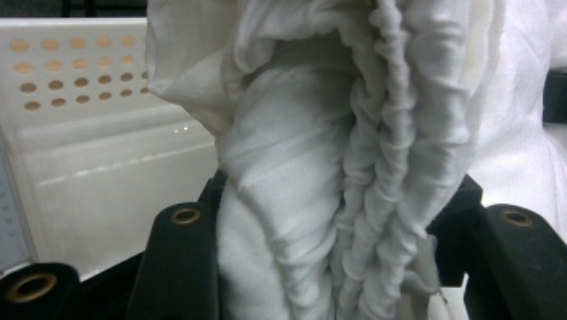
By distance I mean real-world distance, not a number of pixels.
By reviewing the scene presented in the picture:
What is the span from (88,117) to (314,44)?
0.250 metres

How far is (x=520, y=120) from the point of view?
0.404 feet

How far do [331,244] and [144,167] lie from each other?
21.9 centimetres

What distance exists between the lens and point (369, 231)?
0.069m

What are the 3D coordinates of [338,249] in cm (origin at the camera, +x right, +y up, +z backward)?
(1.2, -1.9, -7.6)

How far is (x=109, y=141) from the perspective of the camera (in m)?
0.265

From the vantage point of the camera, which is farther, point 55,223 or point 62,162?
point 62,162

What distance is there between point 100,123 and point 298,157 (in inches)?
9.69

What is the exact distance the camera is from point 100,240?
0.223m

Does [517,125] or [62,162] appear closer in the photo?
[517,125]

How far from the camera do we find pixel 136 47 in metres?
0.247

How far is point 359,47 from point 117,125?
25.8 centimetres

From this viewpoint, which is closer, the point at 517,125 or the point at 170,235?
the point at 170,235

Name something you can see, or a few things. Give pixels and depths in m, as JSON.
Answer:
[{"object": "white perforated basket", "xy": [76, 123], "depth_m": 0.263}]

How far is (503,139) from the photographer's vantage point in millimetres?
116

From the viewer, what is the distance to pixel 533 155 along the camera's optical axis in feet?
0.414

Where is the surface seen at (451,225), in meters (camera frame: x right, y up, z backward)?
(0.035, -0.014, -0.072)

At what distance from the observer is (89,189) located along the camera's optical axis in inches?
9.42
